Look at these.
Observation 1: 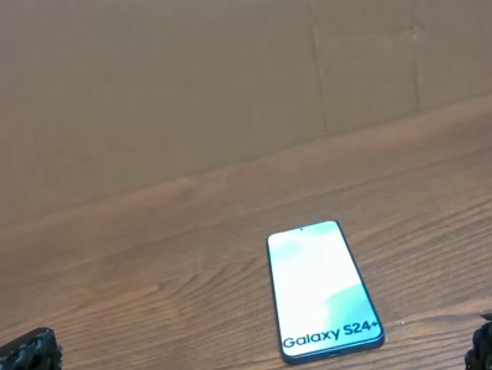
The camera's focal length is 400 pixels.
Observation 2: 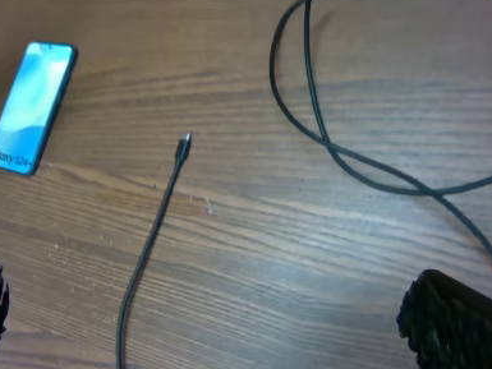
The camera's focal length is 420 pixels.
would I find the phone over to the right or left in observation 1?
Right.
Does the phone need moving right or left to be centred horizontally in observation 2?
Right.
